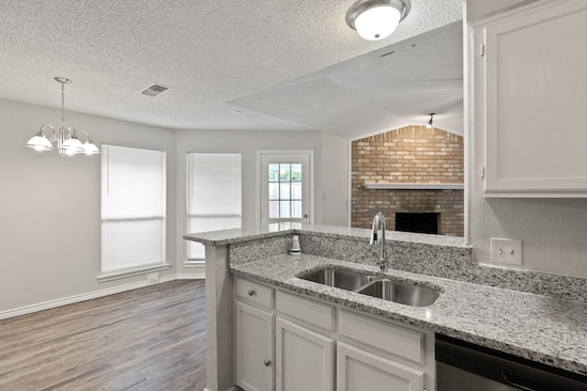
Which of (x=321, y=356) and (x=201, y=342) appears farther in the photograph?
(x=201, y=342)

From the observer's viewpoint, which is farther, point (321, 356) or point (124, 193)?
point (124, 193)

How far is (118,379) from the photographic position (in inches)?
86.1

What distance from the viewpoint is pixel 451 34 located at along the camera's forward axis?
2226 mm

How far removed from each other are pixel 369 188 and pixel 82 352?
4702mm

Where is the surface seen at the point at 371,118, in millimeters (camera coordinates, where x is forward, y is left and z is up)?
(4851, -1222, 1216)

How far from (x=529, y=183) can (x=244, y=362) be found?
5.91ft

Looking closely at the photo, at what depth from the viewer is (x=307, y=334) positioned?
5.15 ft

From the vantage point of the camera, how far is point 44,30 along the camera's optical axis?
1927 millimetres

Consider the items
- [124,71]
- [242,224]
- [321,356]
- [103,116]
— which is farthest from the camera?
[242,224]

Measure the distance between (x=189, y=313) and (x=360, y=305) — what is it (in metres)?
2.72

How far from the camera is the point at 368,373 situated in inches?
53.3

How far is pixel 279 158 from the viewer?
5.05 metres

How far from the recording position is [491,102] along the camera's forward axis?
1284 millimetres

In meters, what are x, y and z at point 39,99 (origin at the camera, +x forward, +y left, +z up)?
(3.31, 2.81, 1.05)

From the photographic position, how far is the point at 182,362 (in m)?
2.42

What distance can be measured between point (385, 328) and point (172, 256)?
4.24 meters

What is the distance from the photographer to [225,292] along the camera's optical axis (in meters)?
1.95

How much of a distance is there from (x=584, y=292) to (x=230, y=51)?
8.03 feet

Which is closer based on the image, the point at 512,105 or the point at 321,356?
the point at 512,105

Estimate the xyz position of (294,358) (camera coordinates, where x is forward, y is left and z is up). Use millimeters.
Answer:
(1643, -4, -884)

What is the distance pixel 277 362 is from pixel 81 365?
176 cm

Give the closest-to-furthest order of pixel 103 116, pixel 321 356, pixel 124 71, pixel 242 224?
1. pixel 321 356
2. pixel 124 71
3. pixel 103 116
4. pixel 242 224
